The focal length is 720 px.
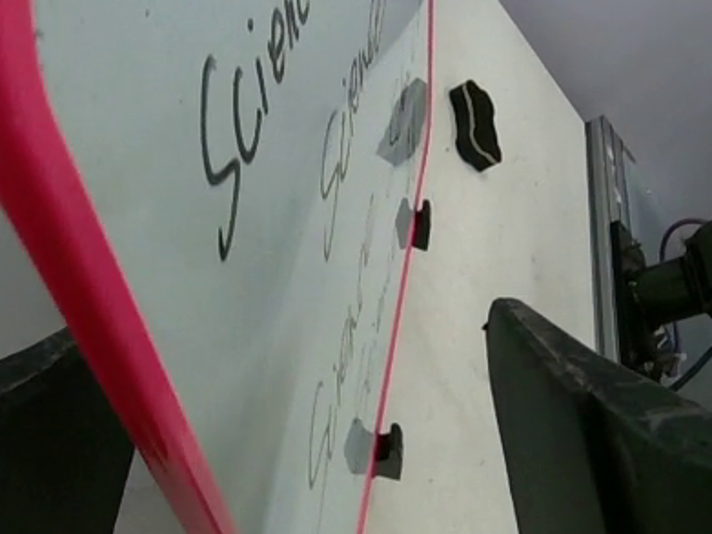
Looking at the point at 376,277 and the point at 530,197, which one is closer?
the point at 376,277

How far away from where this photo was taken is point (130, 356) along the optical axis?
8.6 cm

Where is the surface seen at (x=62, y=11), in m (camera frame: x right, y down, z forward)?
(-0.029, -0.025, 0.069)

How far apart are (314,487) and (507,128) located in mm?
524

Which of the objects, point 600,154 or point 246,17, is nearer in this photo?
point 246,17

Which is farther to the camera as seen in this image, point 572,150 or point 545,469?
point 572,150

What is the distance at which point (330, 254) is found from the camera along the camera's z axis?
0.629ft

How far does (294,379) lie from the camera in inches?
6.43

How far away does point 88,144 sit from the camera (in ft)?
0.247

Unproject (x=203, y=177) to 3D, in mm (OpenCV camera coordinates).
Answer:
(-22, -13, 102)

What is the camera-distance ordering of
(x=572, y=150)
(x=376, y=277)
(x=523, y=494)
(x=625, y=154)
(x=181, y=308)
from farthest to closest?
1. (x=625, y=154)
2. (x=572, y=150)
3. (x=376, y=277)
4. (x=523, y=494)
5. (x=181, y=308)

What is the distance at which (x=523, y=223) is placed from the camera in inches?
24.01

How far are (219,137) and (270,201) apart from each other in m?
0.028

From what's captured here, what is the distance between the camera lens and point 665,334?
2.585 ft

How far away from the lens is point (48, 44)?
0.220 ft

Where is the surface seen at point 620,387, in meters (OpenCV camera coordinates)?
(0.034, 0.015, 0.094)

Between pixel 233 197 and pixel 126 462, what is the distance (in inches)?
2.18

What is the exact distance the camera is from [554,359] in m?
0.105

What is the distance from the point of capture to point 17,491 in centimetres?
9.0

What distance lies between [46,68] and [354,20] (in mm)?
141

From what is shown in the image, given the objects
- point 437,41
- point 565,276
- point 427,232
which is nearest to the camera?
point 427,232

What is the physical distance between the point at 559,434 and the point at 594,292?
2.051ft

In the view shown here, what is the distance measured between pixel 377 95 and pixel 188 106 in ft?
0.522
